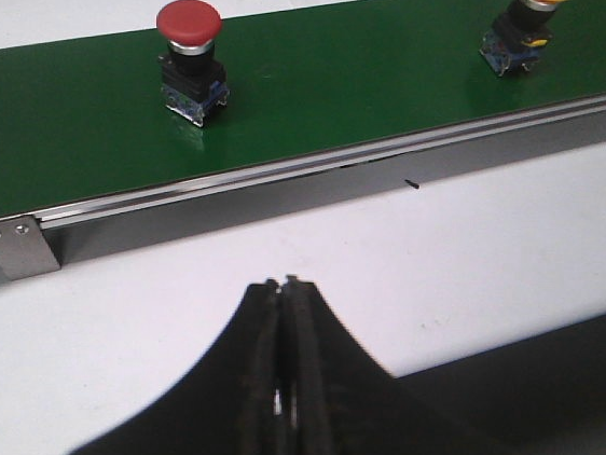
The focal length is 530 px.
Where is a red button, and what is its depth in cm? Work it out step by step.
Pixel: (187, 21)
Opposite edges: (156, 22), (221, 22)
Apparent span = 221 − 156 = 65 px
Physical span ≈ 3.7 cm
Distance = focal length × physical span ÷ apparent span = 530 × 3.7 ÷ 65 = 30.2 cm
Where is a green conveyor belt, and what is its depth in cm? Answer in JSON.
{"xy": [43, 125], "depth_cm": 35.3}
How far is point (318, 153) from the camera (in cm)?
35.9
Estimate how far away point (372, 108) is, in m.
0.38
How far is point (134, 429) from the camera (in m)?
0.06
